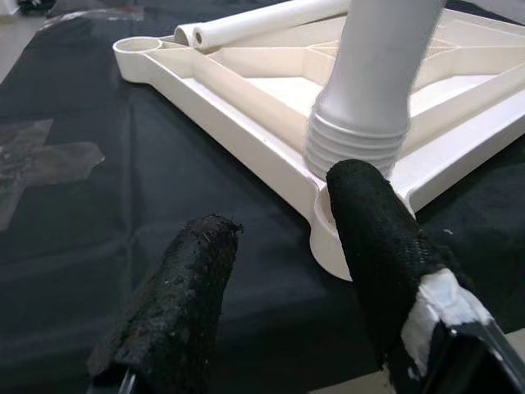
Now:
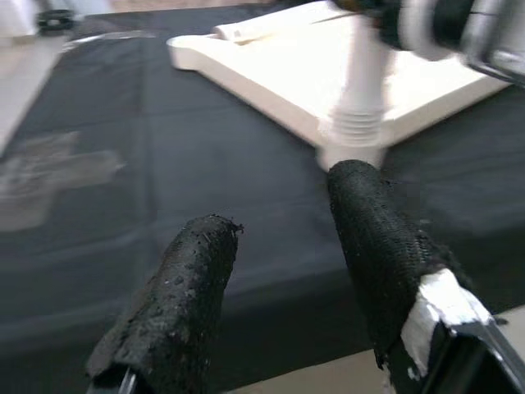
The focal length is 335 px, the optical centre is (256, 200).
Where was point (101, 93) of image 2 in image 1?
[81, 76]
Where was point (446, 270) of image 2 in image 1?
on the gripper
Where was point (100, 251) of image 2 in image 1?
[76, 262]
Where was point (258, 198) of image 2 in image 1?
[258, 201]
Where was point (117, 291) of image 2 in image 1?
[95, 312]
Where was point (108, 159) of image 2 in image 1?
[88, 152]
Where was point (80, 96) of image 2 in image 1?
[57, 79]
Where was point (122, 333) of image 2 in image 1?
on the gripper
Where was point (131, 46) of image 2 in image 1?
[116, 26]
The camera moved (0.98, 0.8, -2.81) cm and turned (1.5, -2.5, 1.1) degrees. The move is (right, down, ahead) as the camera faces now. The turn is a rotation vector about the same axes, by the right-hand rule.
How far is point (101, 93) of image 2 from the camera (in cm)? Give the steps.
In image 1: (81, 76)
Lens distortion: small
Corrected for the turn = (81, 76) rotated by (-1.5, 2.5, -1.1) degrees = (98, 92)
Parallax in x = 98 - 101 = -3 px, too small to triangulate
Estimated depth ≈ 39.8 cm
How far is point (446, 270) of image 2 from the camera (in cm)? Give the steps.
In image 1: it moves with the camera, so can't triangulate
Estimated depth ≈ 5.8 cm
